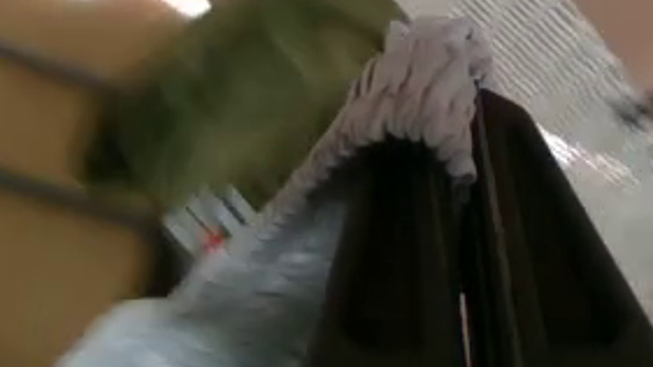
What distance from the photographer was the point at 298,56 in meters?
0.376

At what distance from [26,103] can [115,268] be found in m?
0.221

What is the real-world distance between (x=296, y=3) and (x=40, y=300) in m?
0.520

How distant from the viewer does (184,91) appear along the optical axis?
41.8cm

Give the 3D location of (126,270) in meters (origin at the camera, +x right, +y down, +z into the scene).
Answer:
(-0.207, 0.091, 0.819)

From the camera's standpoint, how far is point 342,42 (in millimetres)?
368

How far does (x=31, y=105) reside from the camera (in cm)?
87.3

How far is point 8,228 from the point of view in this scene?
80.3 cm

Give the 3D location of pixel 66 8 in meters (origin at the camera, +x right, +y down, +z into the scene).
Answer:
(-0.316, -0.217, 0.940)

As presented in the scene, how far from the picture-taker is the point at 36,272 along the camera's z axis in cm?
79.2

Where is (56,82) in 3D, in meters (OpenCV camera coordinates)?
(-0.309, -0.119, 0.895)

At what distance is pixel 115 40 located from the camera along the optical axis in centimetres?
94.1

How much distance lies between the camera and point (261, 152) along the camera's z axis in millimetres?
383

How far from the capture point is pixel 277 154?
38.0 centimetres
